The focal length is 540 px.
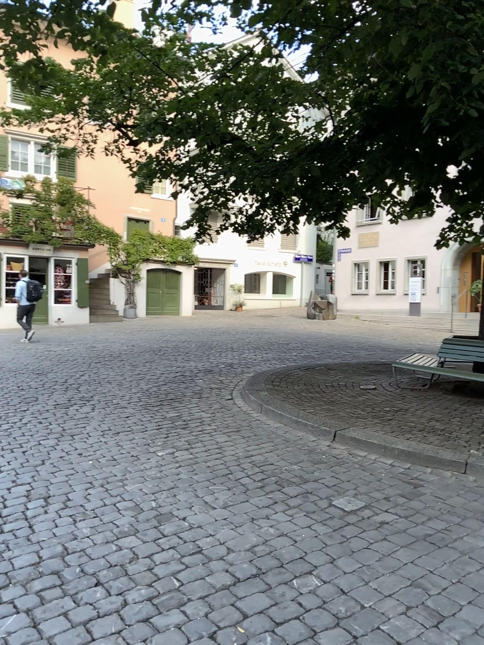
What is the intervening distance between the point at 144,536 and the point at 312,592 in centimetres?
103

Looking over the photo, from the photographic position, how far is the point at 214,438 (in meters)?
4.92

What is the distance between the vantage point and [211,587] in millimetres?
2549

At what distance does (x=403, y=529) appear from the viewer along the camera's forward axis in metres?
3.17

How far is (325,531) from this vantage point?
3.12 metres

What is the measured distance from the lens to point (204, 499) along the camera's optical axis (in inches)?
140

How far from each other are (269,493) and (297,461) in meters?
0.72

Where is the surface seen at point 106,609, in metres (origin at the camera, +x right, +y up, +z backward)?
(-0.61, -1.29, -2.38)

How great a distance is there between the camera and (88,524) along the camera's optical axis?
3.19 meters

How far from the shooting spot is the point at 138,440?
481 cm

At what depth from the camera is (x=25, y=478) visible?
12.9ft

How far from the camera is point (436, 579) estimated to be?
2637mm

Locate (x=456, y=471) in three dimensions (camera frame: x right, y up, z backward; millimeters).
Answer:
(1643, -1161, -4125)

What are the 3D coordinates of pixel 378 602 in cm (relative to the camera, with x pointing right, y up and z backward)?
(62, -129, -245)
